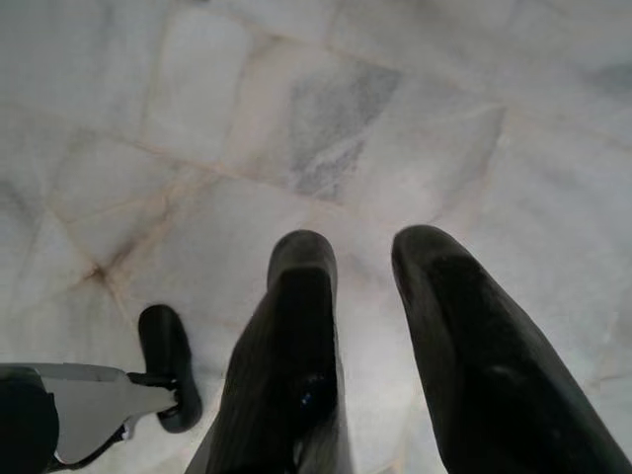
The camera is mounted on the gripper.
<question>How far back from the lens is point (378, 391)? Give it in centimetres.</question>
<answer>62.7 centimetres.</answer>
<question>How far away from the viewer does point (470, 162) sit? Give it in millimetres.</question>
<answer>659 millimetres.</answer>
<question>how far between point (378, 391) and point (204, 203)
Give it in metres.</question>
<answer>0.413 metres.</answer>
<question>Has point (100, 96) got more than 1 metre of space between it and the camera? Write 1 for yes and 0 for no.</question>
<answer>0</answer>
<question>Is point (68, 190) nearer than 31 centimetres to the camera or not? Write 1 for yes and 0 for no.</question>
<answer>0</answer>
